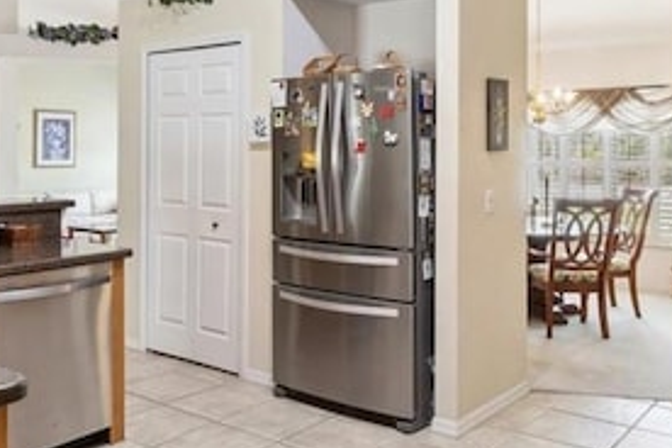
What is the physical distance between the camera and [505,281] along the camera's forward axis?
392 centimetres

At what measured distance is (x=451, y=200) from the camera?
3.46m

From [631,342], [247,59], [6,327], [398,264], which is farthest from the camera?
[631,342]

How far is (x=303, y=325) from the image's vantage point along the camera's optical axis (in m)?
3.89

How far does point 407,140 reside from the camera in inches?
135

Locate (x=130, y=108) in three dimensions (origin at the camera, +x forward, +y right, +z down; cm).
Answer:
(482, -136, -77)

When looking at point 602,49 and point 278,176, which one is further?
point 602,49

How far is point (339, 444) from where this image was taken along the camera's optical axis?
11.3ft

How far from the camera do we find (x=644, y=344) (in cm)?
532

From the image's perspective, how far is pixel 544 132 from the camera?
815 centimetres

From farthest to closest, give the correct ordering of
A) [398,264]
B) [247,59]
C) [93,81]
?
[93,81], [247,59], [398,264]

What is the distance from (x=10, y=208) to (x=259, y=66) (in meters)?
1.52

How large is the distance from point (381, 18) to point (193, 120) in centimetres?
130

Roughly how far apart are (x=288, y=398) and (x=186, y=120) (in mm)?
1777

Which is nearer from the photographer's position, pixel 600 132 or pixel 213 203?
pixel 213 203

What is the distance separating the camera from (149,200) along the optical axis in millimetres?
4785

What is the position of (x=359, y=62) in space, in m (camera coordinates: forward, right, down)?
(4.47, 0.14, -0.99)

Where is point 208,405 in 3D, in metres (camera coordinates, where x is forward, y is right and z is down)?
(3.93, -0.66, 0.93)

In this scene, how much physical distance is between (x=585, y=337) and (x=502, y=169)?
221cm

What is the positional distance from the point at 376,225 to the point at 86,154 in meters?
7.36

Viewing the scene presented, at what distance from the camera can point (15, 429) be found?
298cm

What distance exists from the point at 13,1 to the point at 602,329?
5.86 meters

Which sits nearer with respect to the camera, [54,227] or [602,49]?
[54,227]
